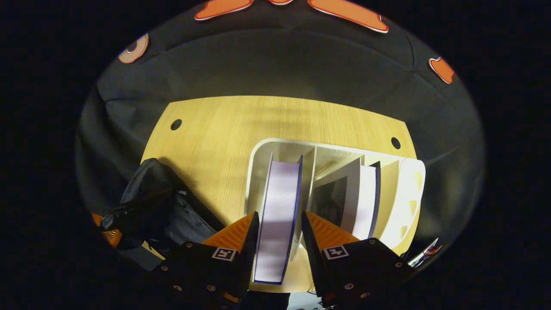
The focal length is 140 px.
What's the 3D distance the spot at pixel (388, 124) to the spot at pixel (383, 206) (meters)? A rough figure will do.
0.42 m
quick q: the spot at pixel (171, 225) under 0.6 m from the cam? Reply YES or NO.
YES
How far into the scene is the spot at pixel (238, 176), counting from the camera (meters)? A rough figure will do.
0.35 m
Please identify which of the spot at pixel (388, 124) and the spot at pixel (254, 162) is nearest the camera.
The spot at pixel (254, 162)
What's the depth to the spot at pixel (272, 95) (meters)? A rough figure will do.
0.45 m
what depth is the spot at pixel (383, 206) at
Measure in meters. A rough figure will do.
0.19 m
